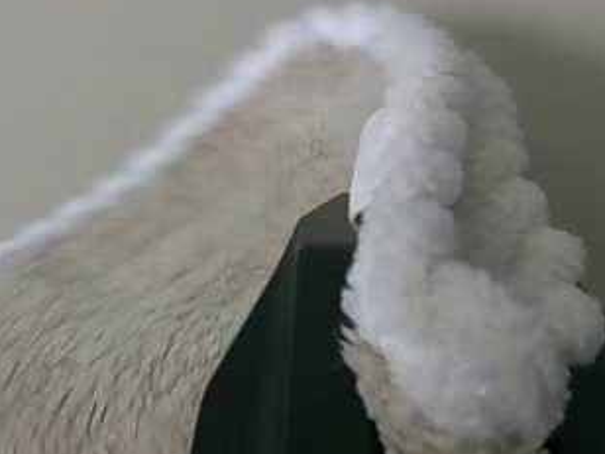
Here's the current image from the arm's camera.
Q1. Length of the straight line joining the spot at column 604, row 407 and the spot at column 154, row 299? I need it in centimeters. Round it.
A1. About 6 centimeters.

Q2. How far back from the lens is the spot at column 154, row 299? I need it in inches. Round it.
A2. About 4 inches from the camera.

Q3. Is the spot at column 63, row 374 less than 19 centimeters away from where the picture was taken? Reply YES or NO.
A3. YES

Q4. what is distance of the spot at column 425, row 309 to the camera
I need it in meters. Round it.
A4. Its depth is about 0.06 meters.

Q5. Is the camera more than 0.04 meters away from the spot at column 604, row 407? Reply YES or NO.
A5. YES

